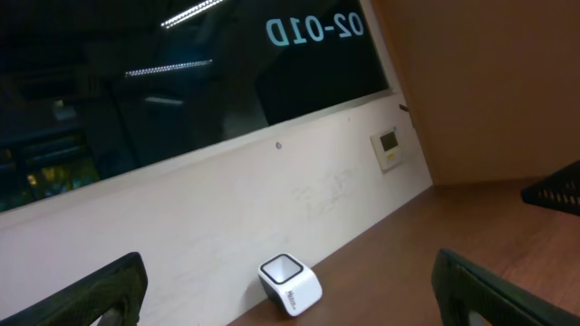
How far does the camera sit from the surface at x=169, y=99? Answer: It's 0.684 metres away.
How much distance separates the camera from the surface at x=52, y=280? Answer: Approximately 0.506 metres.
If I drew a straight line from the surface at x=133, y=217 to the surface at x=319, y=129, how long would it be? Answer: Looks like 0.529 metres.
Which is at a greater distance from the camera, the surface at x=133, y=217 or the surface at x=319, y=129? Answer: The surface at x=319, y=129 is more distant.
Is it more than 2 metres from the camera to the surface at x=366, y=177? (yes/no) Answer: no
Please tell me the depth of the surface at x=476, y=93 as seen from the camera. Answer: That's 0.886 metres.
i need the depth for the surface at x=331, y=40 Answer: I'd say 0.985 metres.
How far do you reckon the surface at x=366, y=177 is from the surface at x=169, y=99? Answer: About 0.610 metres, straight-line.
